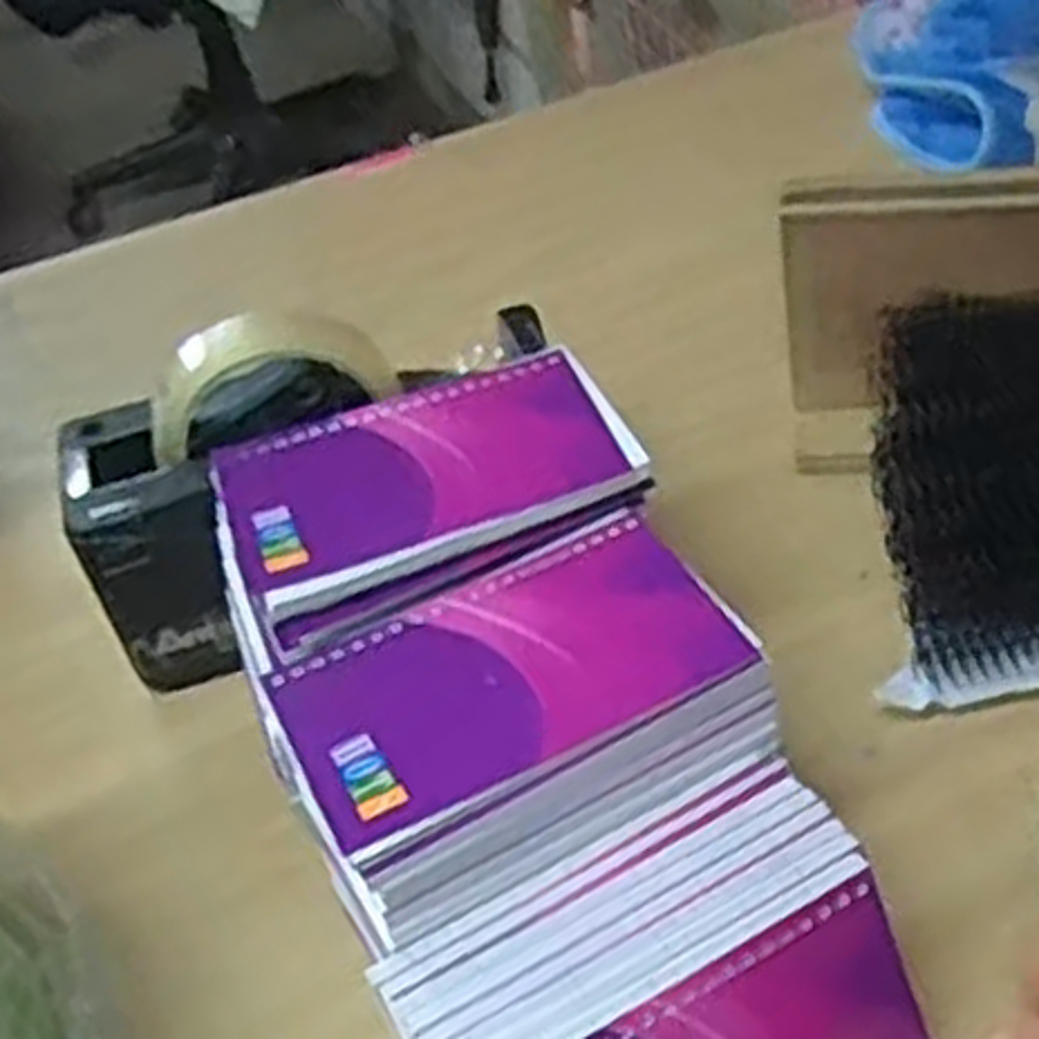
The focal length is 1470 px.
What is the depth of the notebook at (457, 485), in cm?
50.5
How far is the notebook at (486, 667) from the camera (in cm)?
43.0
